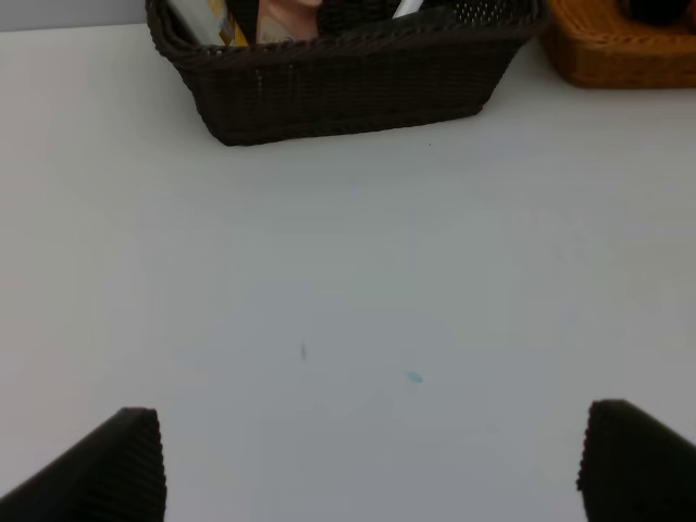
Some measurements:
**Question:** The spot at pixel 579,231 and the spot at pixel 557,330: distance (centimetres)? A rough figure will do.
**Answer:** 8

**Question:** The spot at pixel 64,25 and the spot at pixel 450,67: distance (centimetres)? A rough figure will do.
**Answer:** 30

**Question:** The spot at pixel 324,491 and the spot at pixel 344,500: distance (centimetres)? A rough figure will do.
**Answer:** 1

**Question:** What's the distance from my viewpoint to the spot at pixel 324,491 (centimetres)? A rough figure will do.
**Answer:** 29

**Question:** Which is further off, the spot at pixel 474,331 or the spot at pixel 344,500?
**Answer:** spot at pixel 474,331

